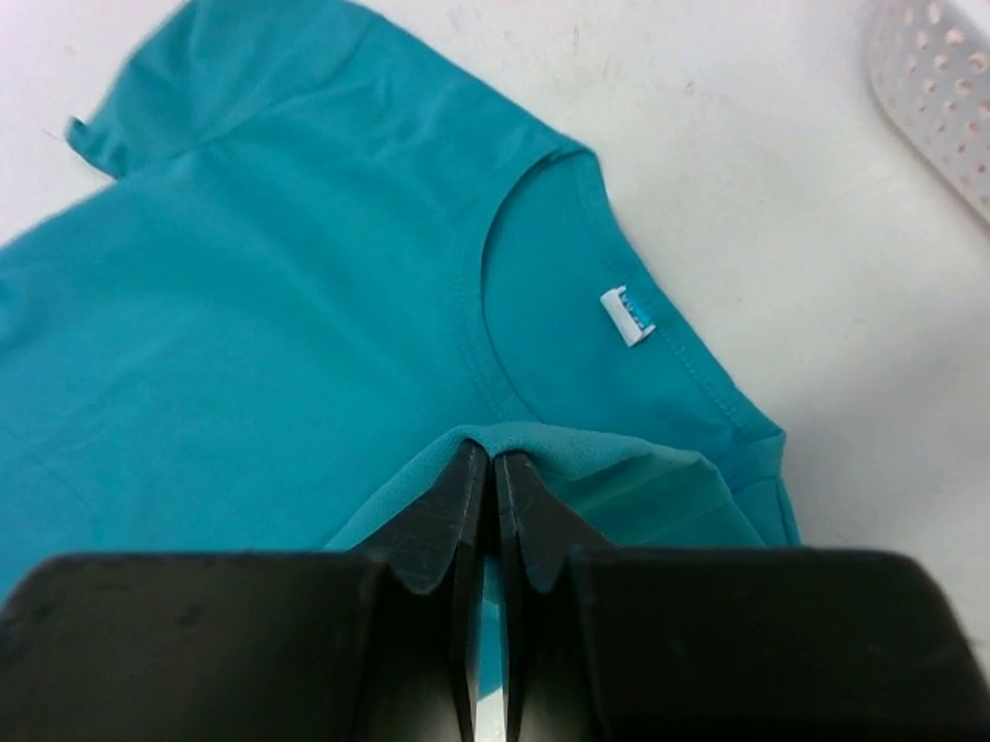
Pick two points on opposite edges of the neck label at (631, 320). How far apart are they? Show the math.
Real size ≈ 2.7 cm
Edges: (612, 289), (643, 339)
Size in pixels = √((643 - 612)² + (339 - 289)²) = 59 px
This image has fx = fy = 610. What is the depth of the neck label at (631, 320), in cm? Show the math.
Distance from the camera = focal length · real size / size in pixels = 610 · 2.7 / 59 = 27.9 cm
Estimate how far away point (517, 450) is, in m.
0.13
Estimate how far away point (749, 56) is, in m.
0.29
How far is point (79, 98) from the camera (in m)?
0.35
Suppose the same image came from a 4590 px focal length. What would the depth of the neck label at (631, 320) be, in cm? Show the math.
Distance from the camera = focal length · real size / size in pixels = 4590 · 2.7 / 59 = 210.1 cm
